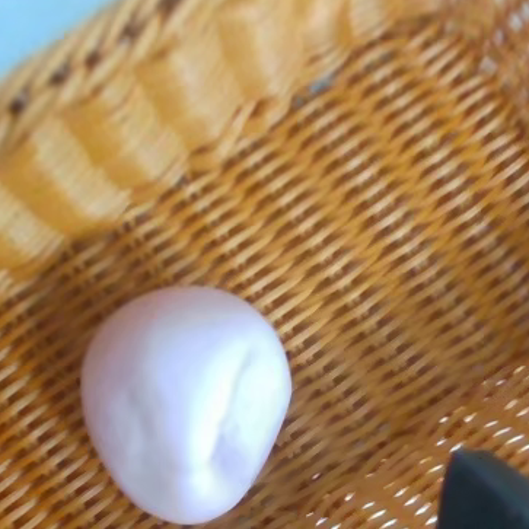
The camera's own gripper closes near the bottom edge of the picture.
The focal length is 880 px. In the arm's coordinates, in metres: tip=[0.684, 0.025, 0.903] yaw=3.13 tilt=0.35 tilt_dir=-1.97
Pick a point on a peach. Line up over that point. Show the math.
Peach: at (187, 402)
Spot straight below the gripper: (116, 375)
Error right in the picture: about 0.018 m
Error up in the picture: about -0.007 m
Picture right, in the arm's axes = (cos(yaw), sin(yaw)) = (cos(3.13), sin(3.13)) = (-1.000, 0.012)
Picture up, in the arm's axes = (-sin(yaw), cos(yaw)) = (-0.012, -1.000)
Move = error right * picture right + error up * picture up = 0.018 * (-1.000, 0.012) + (-0.007) * (-0.012, -1.000) = (-0.018, 0.007) m
Goal = tip + move = (0.684, 0.025) + (-0.018, 0.007) = (0.666, 0.032) m
Length of the move = sqrt((-0.018)^2 + 0.007^2) = 0.019 m
Lined up before the move (within 0.02 m)? 0.019 < 0.02, so yes
